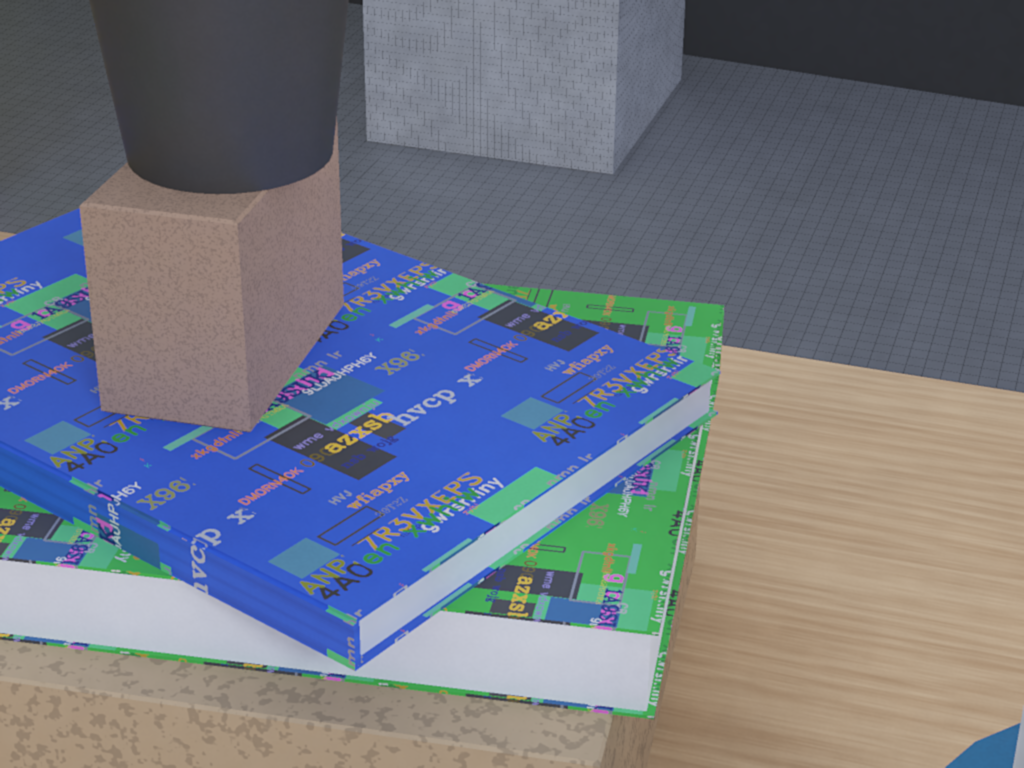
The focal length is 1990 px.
How far is pixel (25, 28) from me, looking through this camera?
3.82 m

Distance of pixel (329, 713) from the lens?
0.47 m

Could you tell me how far apart pixel (1006, 27) and the box at pixel (209, 293) really are?
3.17 m

whats closer to the camera pixel (473, 267) or the box at pixel (209, 293)
The box at pixel (209, 293)

Which is further off, pixel (1006, 27) or pixel (379, 614)?
Pixel (1006, 27)

What's the z-distance of pixel (848, 203) from the camera?
3.14 m

How far from the camera would you say pixel (349, 222) is?
3.06 m

